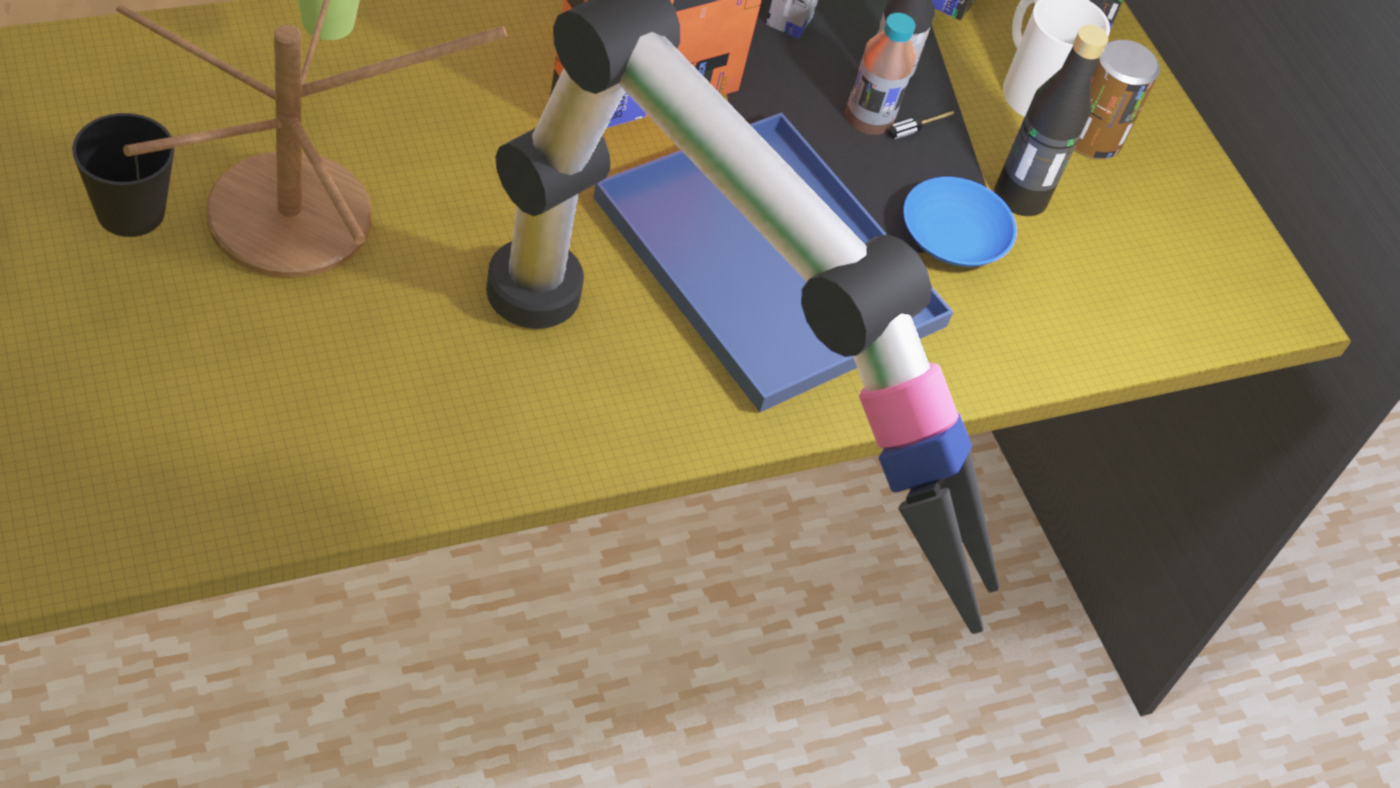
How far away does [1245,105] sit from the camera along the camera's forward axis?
2.222 meters

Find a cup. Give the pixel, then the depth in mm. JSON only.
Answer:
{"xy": [111, 163], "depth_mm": 1677}

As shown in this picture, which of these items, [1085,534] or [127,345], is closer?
[127,345]

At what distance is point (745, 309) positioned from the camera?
1.831m

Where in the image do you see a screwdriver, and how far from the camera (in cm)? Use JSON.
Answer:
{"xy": [911, 126], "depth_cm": 200.9}

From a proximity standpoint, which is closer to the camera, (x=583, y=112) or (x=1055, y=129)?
(x=583, y=112)

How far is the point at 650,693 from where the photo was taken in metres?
2.592

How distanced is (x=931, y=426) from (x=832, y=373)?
1.170ft

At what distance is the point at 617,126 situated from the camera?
195.5 cm

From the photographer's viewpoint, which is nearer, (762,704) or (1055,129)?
(1055,129)

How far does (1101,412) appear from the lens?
104.32 inches

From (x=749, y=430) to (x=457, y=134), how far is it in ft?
1.475

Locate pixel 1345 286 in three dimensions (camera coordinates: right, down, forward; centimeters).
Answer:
(73.0, -12.2, 211.4)

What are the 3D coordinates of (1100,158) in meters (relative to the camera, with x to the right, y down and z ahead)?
(0.438, -0.257, 2.042)

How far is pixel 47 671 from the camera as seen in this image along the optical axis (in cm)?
246.4

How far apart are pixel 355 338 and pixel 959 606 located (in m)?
0.634

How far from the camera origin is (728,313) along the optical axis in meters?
1.824

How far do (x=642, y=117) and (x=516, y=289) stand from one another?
30.5cm

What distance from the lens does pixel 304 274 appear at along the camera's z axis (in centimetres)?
176.3
